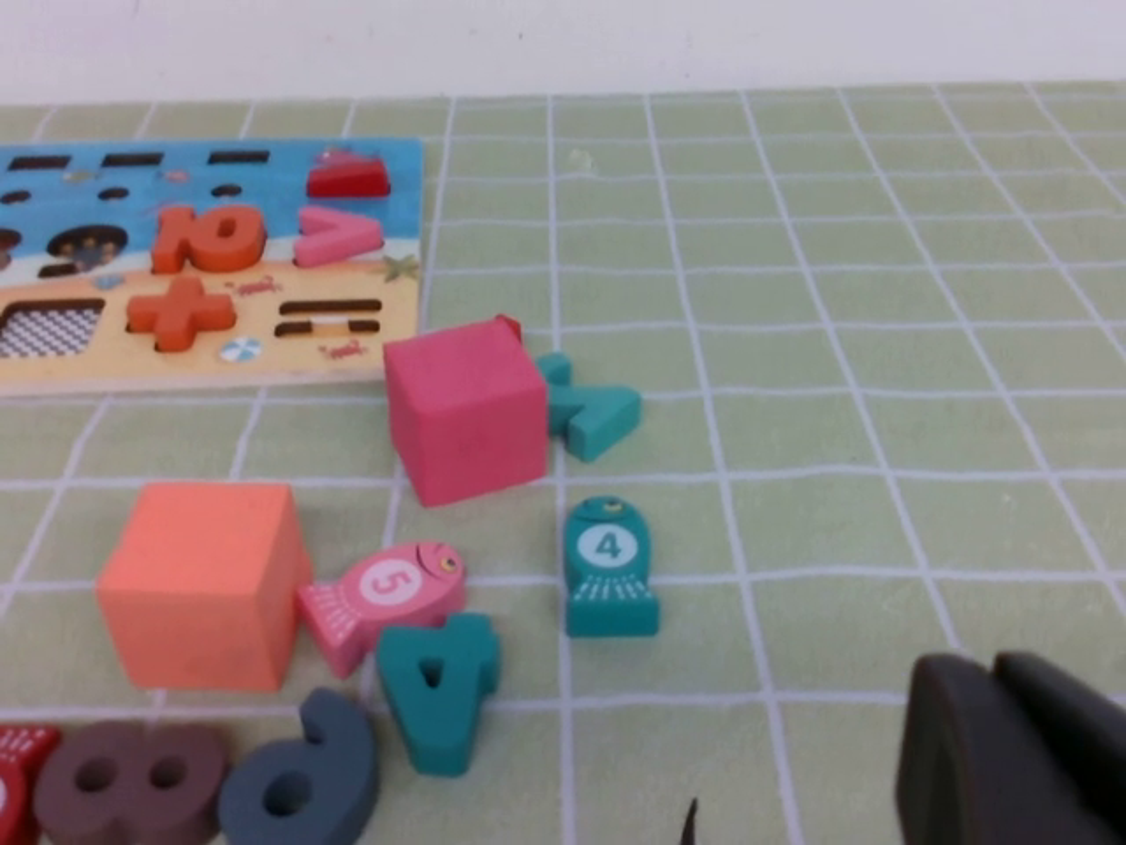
[INFO] the orange cube at column 199, row 583 or the magenta cube at column 467, row 418 in front: orange cube
[INFO] the orange cube at column 199, row 583 - width (cm): 4.6
[INFO] distance from the magenta cube at column 467, row 418 to the orange cube at column 199, row 583 (cm): 8.5
